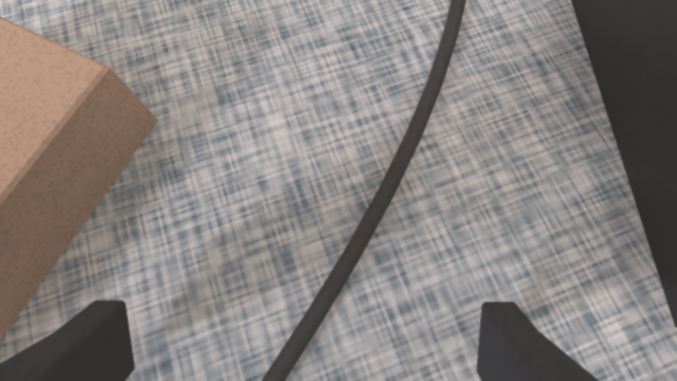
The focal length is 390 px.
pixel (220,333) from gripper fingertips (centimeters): 2.5
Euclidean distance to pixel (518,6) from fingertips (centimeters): 12.2
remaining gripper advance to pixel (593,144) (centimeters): 3.9
